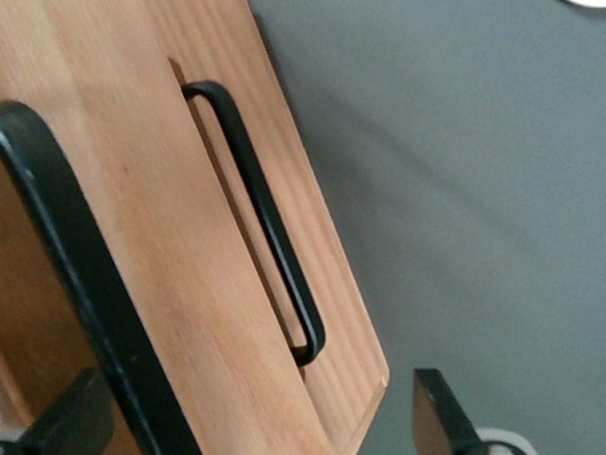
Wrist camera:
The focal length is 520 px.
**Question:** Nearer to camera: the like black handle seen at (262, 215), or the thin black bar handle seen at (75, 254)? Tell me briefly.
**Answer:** The closer one is the thin black bar handle.

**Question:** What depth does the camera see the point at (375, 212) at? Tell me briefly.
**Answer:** Estimated at 15.4 inches.

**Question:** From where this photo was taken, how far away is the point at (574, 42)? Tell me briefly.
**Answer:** 11.7 inches.

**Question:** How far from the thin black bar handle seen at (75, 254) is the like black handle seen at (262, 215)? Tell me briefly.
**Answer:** Close to 5.5 inches.

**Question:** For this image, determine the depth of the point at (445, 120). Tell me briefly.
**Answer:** 13.5 inches from the camera.

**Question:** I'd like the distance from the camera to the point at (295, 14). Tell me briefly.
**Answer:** Roughly 14.2 inches from the viewpoint.

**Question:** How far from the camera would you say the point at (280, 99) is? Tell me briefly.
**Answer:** Approximately 15.0 inches.

